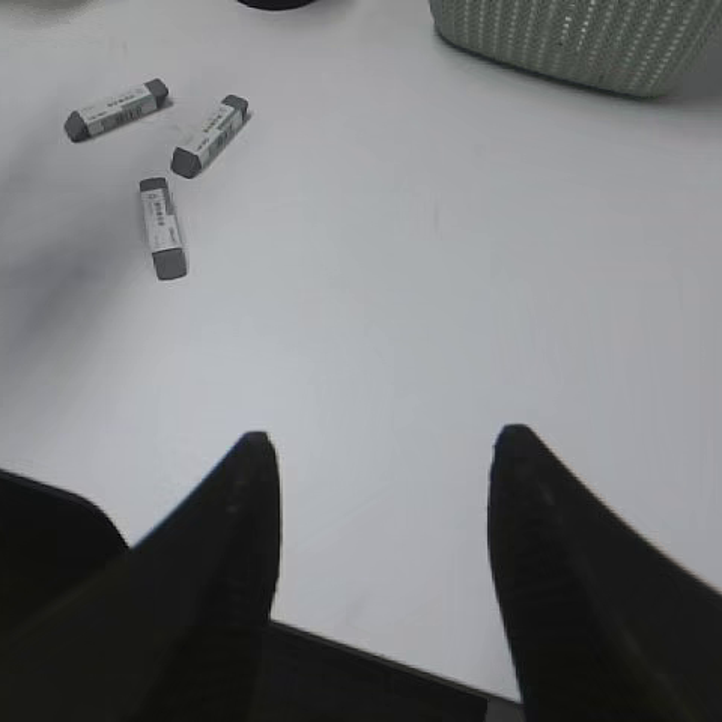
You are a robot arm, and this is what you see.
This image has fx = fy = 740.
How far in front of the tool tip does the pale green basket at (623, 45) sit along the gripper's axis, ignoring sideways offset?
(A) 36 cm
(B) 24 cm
A
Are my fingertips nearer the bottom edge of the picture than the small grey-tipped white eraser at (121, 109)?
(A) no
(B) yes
B
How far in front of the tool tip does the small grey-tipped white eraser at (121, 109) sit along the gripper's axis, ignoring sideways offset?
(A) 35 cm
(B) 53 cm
A
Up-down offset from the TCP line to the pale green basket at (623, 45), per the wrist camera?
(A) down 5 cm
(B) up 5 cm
B
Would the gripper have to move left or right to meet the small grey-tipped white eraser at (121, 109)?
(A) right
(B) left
B
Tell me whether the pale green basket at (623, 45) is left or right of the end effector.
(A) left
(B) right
B
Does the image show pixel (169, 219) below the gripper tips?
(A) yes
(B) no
B
